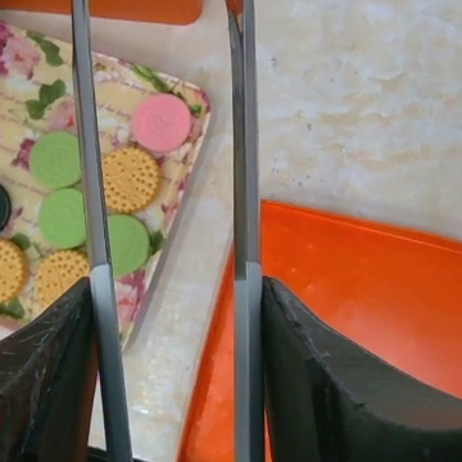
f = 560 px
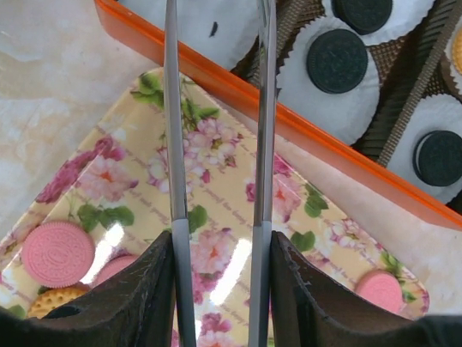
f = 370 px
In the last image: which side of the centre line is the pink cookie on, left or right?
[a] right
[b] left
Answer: b
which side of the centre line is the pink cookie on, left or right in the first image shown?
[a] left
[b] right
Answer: a
